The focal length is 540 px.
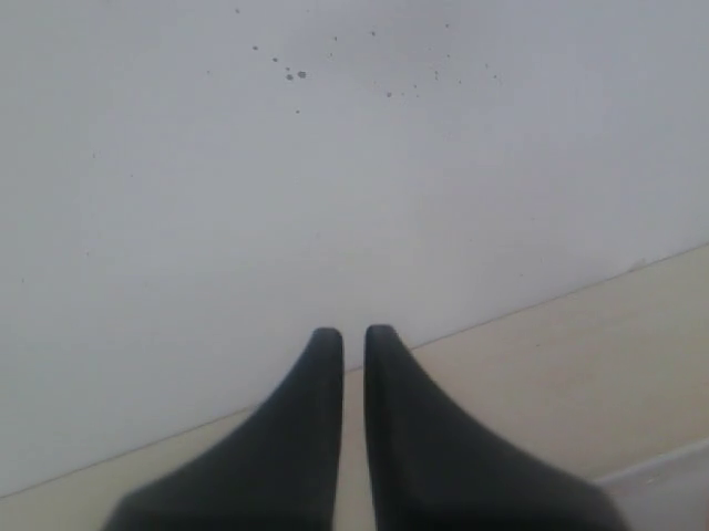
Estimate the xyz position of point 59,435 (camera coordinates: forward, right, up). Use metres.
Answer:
(0.541, -0.288, -0.191)

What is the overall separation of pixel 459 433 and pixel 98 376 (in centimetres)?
51.4

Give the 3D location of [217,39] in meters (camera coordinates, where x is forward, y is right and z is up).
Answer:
(0.389, -0.096, 0.143)

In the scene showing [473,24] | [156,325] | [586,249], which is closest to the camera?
[473,24]

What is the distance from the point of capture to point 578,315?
56.9 cm

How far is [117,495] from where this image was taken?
21.05 inches

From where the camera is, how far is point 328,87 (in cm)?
42.3

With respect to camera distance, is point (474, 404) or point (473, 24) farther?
point (474, 404)

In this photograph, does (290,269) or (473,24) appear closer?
(473,24)

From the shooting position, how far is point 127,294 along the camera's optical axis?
47.5cm

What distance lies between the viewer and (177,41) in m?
0.39

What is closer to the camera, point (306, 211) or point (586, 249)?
point (306, 211)

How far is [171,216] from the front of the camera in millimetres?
447

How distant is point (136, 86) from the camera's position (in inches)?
15.48

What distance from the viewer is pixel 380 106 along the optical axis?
440 millimetres

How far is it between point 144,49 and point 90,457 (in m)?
0.42

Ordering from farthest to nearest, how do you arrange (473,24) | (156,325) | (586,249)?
(586,249), (156,325), (473,24)

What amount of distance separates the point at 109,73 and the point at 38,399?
1.046 feet

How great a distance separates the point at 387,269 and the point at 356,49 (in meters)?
0.21

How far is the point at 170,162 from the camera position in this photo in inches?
16.73

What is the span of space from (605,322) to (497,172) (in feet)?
0.66

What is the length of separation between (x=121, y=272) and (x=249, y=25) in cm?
23.0

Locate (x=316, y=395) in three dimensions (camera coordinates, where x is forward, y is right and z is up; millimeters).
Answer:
(93, -6, -26)
